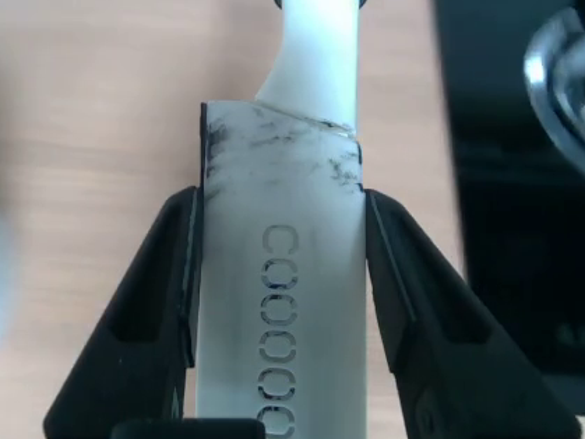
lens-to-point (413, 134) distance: 403 millimeters
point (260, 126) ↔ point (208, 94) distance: 292 millimeters
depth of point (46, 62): 396 millimeters
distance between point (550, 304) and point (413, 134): 168 millimeters
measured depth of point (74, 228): 358 millimeters
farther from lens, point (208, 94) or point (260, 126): point (208, 94)
